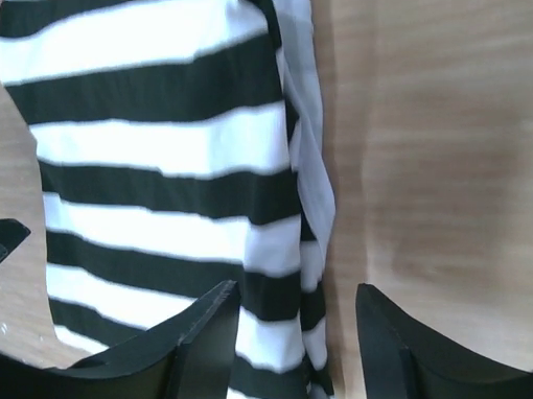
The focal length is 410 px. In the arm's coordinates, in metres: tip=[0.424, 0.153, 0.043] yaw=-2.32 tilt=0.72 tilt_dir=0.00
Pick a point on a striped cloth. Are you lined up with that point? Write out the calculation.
Striped cloth: at (167, 108)
Going straight down, the gripper lands at: (323, 270)
Gap right in the image ≈ -0.050 m
Gap up in the image ≈ 0.063 m
Image right, in the arm's axes = (cos(yaw), sin(yaw)) = (cos(-2.32), sin(-2.32)) = (-0.681, -0.732)
Image up, in the arm's axes = (-sin(yaw), cos(yaw)) = (0.732, -0.681)
Move = gap right × image right + gap up × image up = -0.050 × (-0.681, -0.732) + 0.063 × (0.732, -0.681) = (0.080, -0.006) m
Target = tip + move = (0.424, 0.153) + (0.080, -0.006) = (0.504, 0.147) m
Distance to move = √(0.080² + (-0.006)²) = 0.080 m
Lined up (within 0.02 m)? 0.080 ≥ 0.02, so no
